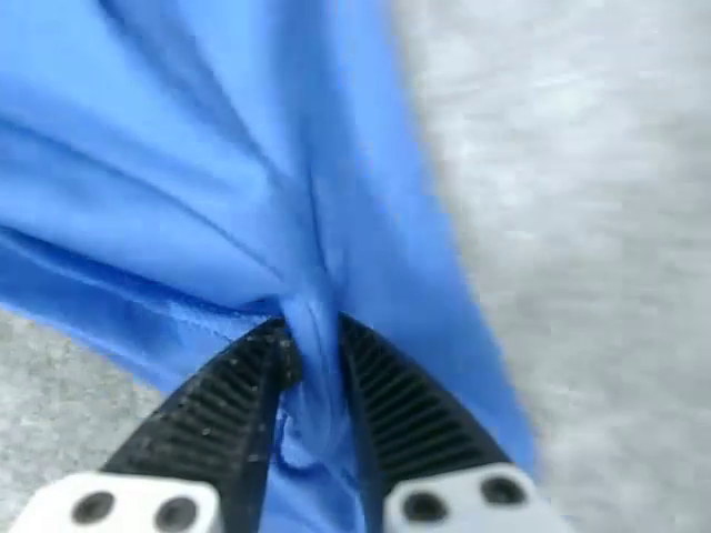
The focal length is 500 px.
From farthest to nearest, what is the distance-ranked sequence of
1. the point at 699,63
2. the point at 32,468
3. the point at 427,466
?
the point at 32,468, the point at 699,63, the point at 427,466

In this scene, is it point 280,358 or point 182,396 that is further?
point 280,358

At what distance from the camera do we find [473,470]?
82 millimetres

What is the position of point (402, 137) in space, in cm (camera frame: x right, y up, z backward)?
(1.3, 3.1, -12.7)

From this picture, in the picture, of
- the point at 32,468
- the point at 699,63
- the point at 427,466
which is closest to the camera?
the point at 427,466

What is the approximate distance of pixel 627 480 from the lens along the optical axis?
0.530 ft

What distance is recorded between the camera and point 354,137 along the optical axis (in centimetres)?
12.8

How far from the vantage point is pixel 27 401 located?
159 millimetres

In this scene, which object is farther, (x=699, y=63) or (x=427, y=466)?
(x=699, y=63)

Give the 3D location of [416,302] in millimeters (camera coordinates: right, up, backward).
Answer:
(18, -12, -138)

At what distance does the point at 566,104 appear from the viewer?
12.6 centimetres

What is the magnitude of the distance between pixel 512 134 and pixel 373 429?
0.266 ft

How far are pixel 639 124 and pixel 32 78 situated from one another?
5.92 inches

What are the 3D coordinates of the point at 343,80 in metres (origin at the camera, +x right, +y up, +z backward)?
(-0.001, 0.044, -0.124)

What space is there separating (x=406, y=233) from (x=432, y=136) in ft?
0.086

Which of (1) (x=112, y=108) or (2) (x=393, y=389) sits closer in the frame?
(2) (x=393, y=389)

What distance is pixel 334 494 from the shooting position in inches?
5.79

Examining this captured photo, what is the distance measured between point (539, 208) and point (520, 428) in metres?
0.068

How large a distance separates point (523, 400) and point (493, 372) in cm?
1.5

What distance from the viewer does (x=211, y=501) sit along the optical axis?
7.2cm

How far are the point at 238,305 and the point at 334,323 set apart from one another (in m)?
0.027

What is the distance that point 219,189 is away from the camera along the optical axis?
0.428 ft

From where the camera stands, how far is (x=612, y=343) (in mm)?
145
